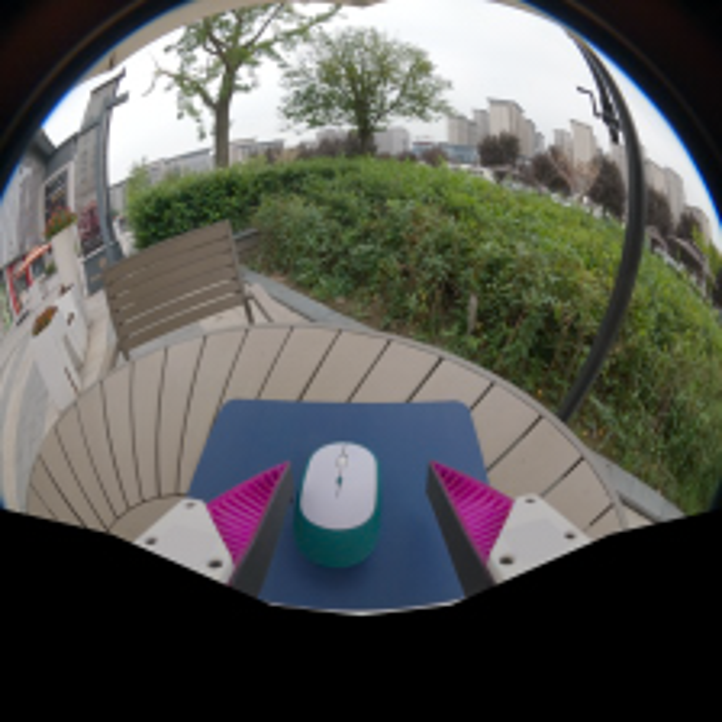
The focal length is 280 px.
- What's the distance from my viewpoint to the spot at column 394, row 369 (cm)?
- Roughly 32.6 cm from the viewpoint.
- What's the distance from my viewpoint to the spot at column 240, row 501 (cm)?
- Roughly 10.0 cm from the viewpoint.
- What's the distance from my viewpoint to the spot at column 556, row 478 (cm)?
- Roughly 19.7 cm from the viewpoint.
